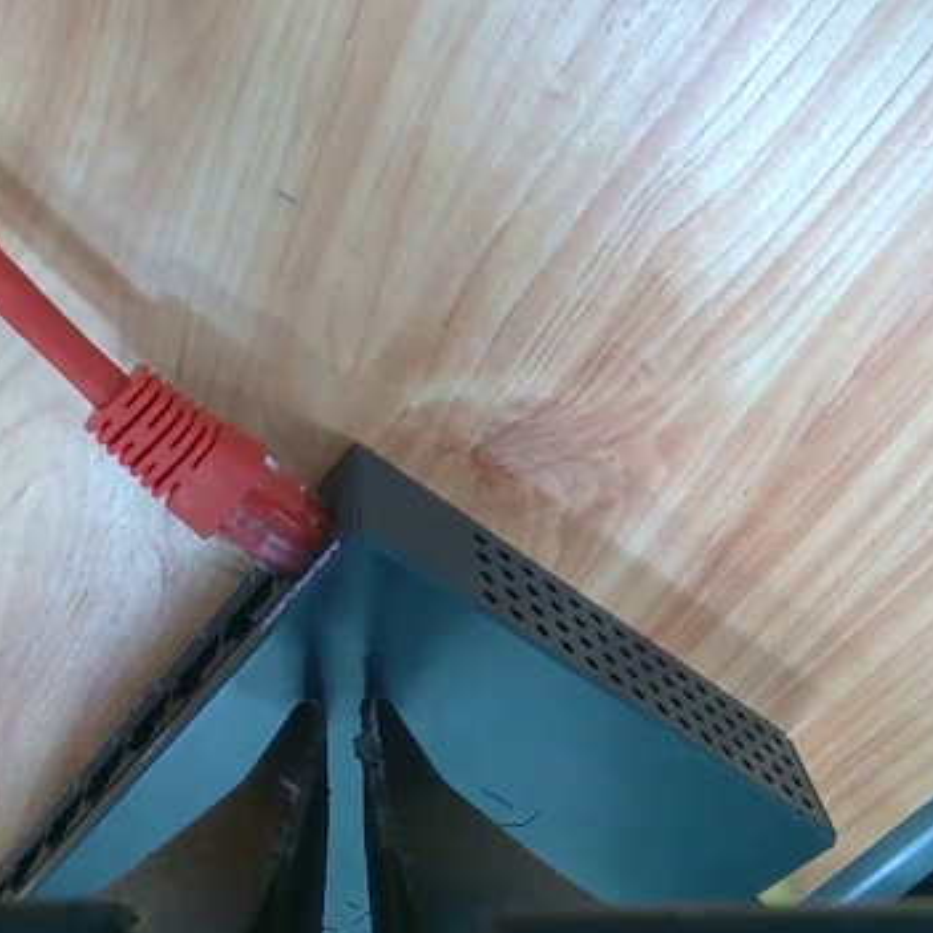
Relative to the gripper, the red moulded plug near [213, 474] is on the left.
